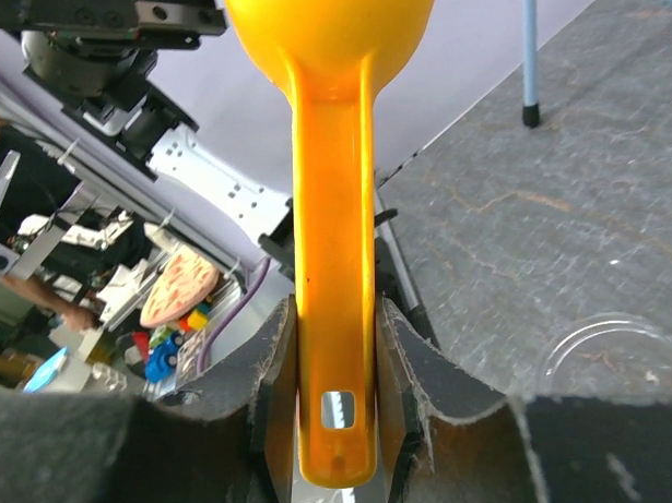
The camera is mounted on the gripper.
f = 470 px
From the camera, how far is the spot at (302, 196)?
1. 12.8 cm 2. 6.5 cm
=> 1.
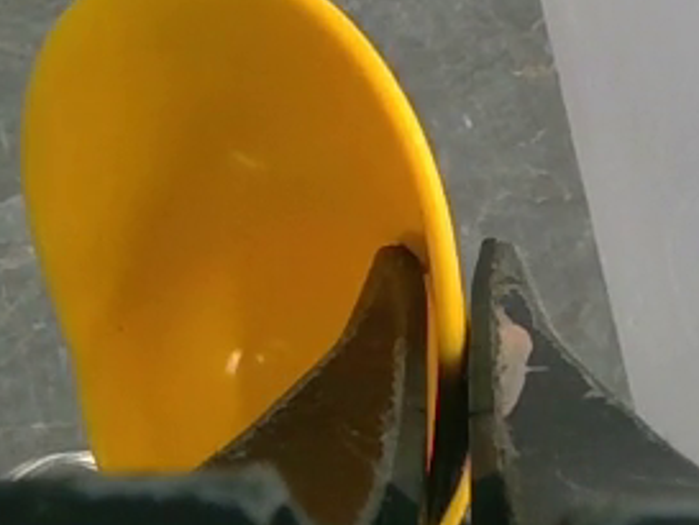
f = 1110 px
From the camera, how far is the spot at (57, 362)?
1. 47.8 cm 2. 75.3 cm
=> 1.
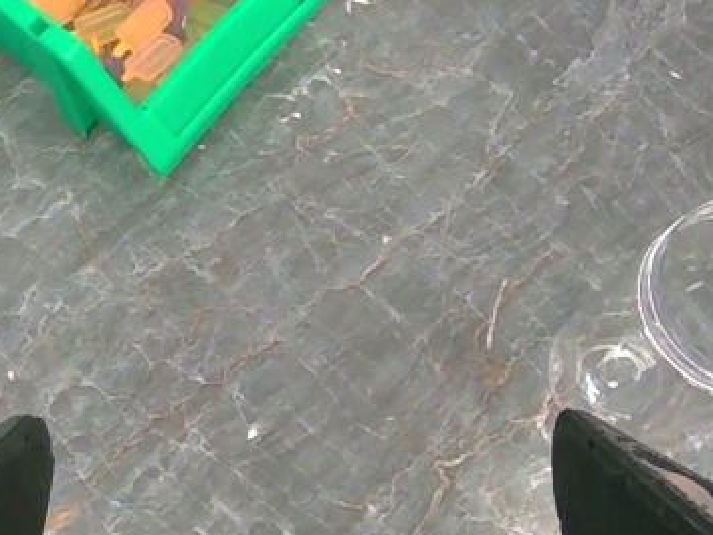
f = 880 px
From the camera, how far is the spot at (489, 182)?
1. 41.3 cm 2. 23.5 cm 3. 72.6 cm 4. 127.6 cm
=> 1.
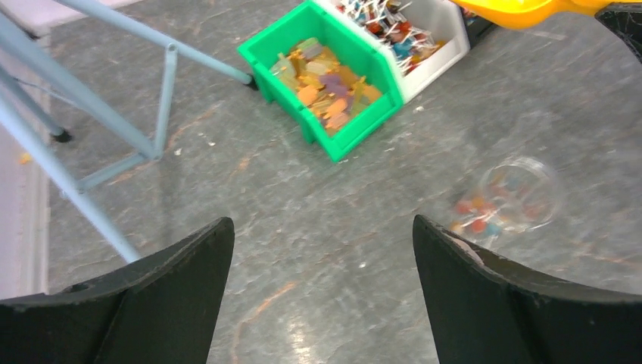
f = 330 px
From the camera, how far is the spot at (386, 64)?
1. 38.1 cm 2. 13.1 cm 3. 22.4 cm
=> 1.
